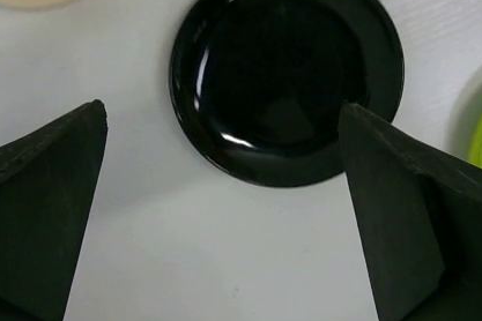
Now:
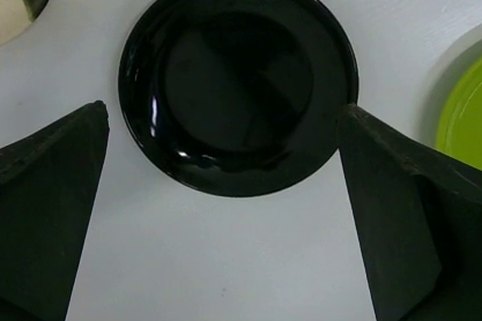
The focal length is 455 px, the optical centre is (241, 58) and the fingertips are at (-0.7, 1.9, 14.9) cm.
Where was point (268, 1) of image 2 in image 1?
out of view
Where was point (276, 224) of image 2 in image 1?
[305, 222]
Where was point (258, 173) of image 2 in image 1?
[295, 165]
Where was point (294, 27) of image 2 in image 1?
[350, 21]
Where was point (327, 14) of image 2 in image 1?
[383, 13]
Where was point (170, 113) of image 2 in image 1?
[215, 95]
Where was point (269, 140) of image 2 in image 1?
[310, 132]
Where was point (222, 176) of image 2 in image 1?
[259, 164]
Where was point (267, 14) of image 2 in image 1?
[325, 5]
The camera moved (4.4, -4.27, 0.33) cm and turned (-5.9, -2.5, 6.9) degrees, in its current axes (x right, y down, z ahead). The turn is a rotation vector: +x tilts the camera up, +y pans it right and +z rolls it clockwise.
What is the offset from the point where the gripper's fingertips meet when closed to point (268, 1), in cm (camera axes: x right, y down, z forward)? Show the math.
In image 1: out of view, so can't triangulate
Estimated depth ≈ 27.0 cm
Right of the camera = (x - centre x) × depth / focal length = (268 - 241) × 27.0 / 455 = 1.6 cm
Down from the camera = (y - centre y) × depth / focal length = (1 - 58) × 27.0 / 455 = -3.4 cm
From the fingertips = (right, down, depth) - fingertips = (1.6, -3.4, 27.0) - (-0.7, 1.9, 14.9) = (2.3, -5.3, 12.1) cm
Between the fingers? no
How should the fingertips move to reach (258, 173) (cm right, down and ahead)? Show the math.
In image 1: (295, 165)
Lens distortion: small
With the camera's turn undone = (295, 165) rotated by (5.9, 2.5, -6.9) degrees = (324, 109)
Shift in x = 324 - 258 = 66 px
Pixels from centre = 324 - 241 = 83 px
Depth = (focal length × move right - pixels from centre × move ahead) / shift = (455 × 4.4 - 83 × 0.33) / 66 = (2002 - 27.39) / 66 = 1974.61 / 66 = 29.9 cm
Right of the camera = (x - centre x) × depth / focal length = (258 - 241) × 29.9 / 455 = 1.1 cm
Down from the camera = (y - centre y) × depth / focal length = (173 - 58) × 29.9 / 455 = 7.6 cm
From the fingertips = (right, down, depth) - fingertips = (1.1, 7.6, 29.9) - (-0.7, 1.9, 14.9) = (1.8, 5.7, 15.0) cm
Between the fingers? no
